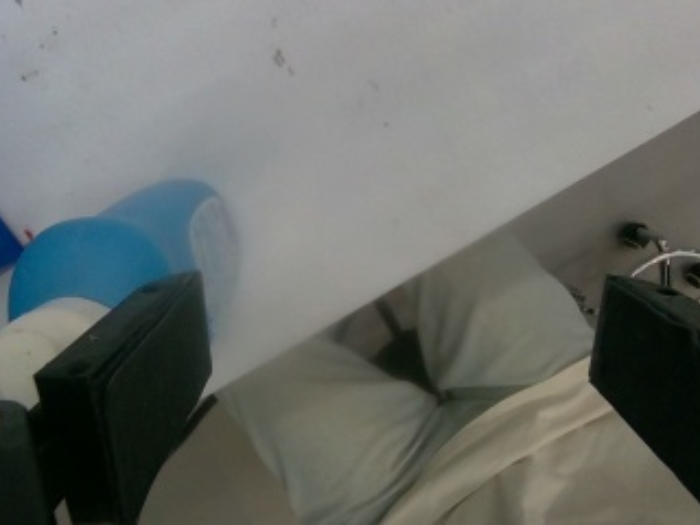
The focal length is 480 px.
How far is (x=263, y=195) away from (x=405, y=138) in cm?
9.8

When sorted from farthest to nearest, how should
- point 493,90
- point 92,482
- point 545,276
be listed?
point 545,276
point 493,90
point 92,482

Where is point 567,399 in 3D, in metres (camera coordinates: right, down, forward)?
(0.212, 0.133, 0.458)

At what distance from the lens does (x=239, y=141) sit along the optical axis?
29.2 cm

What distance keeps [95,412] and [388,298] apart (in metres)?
0.850

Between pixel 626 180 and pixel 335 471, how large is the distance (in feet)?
2.992

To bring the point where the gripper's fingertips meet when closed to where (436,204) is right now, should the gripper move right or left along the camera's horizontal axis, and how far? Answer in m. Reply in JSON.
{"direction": "right", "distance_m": 0.048}

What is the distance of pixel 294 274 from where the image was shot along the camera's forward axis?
31.6 centimetres

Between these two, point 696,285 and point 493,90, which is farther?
point 696,285

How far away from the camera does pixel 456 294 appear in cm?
48.5

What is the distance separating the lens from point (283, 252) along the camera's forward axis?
312mm

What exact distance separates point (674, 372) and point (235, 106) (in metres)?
0.269

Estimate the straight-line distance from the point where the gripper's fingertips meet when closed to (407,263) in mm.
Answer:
214

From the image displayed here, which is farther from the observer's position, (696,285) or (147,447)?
(696,285)

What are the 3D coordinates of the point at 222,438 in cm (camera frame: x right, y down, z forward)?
(-28.0, 38.6, 103.9)

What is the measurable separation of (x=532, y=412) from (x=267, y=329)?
0.293m

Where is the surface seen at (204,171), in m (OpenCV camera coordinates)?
(-0.090, -0.056, 0.294)

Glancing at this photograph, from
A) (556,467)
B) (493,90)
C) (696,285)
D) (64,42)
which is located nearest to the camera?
(64,42)

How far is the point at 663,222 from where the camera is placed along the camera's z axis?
1.062 m

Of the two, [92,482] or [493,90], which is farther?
[493,90]

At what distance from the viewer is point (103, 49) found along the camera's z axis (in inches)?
10.68

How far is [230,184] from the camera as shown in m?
0.298

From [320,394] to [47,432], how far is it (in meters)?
0.446

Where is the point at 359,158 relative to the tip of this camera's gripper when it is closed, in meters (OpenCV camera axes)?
(-0.004, -0.074, 0.191)

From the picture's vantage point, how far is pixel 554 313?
18.92 inches

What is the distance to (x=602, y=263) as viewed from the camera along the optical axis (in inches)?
41.96

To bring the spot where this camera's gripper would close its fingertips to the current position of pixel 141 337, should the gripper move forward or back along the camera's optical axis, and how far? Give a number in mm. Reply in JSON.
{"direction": "back", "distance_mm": 41}
